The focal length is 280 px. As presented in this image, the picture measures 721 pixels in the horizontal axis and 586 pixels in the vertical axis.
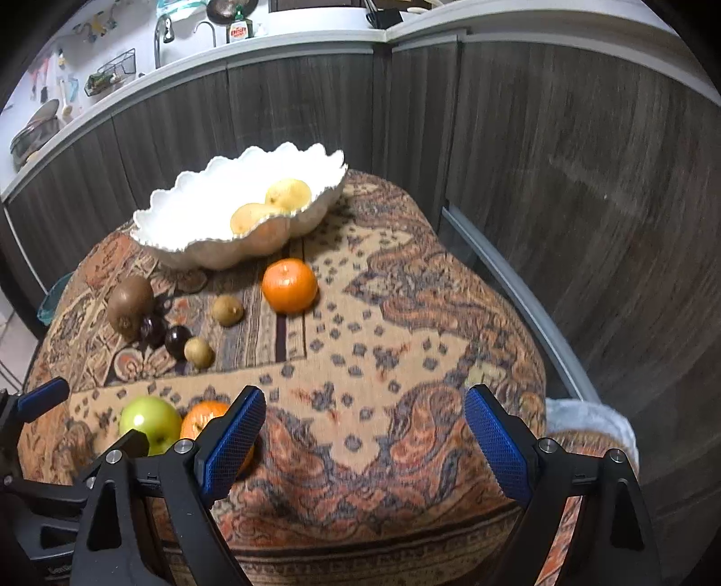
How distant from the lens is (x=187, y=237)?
0.308 metres

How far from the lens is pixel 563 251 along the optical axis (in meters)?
0.242

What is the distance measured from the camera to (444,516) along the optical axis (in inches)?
4.73

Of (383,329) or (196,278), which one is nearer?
(383,329)

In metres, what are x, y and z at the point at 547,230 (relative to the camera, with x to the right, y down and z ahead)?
(0.209, -0.092, 0.260)

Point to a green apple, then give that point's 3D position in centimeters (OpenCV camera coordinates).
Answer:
(150, 424), at (-12.6, 6.7, 11.8)

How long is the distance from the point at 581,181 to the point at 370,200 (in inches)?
10.78

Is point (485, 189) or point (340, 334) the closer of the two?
point (340, 334)

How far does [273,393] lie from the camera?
178mm

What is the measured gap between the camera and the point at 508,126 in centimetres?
26.5

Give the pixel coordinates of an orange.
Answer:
(289,285)

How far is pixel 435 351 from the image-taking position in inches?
7.82

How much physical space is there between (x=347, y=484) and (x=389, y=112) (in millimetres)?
843

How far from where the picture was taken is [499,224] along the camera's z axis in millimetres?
350

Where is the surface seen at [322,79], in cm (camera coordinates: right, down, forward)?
(-11.4, -62.1, 55.1)

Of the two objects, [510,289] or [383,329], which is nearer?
[383,329]

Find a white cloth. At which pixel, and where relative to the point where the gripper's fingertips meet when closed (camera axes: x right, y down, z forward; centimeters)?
[586,424], offset (17.0, 5.2, 2.2)

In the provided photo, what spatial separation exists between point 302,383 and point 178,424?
90 mm

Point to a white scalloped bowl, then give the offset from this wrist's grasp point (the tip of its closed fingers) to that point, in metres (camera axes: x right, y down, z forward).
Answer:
(211,252), offset (-0.134, -0.087, 0.082)

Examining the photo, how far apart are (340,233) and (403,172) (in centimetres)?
45.2

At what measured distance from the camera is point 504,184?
315 mm
